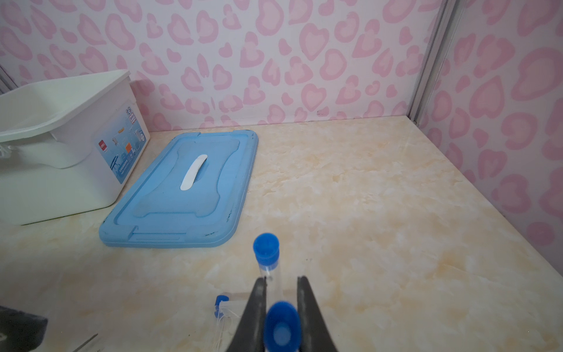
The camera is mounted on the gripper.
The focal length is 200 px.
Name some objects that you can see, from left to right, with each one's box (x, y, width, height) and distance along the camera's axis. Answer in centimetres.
1. blue plastic lid: [99, 131, 159, 117], 35.5 cm
2. blue plastic lid: [253, 233, 26, 33], 12.0 cm
3. clear tube with blue cap: [253, 233, 31, 77], 12.0 cm
4. blue plastic lid: [264, 301, 37, 51], 7.3 cm

